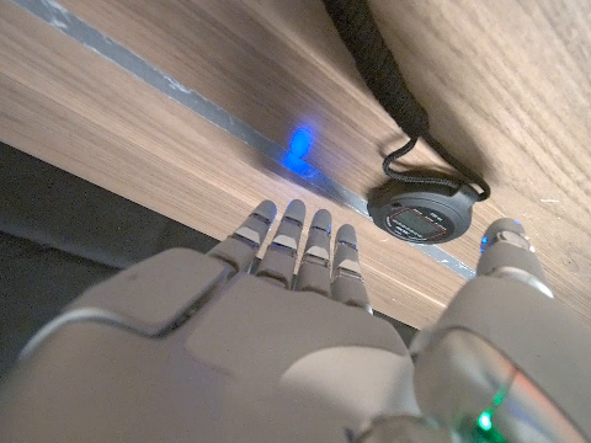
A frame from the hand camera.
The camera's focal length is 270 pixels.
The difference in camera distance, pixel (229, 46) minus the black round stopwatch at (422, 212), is -2.1 cm.
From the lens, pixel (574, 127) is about 9.9 cm away.
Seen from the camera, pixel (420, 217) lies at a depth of 16.0 cm.
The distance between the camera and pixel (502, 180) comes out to 13.5 cm.
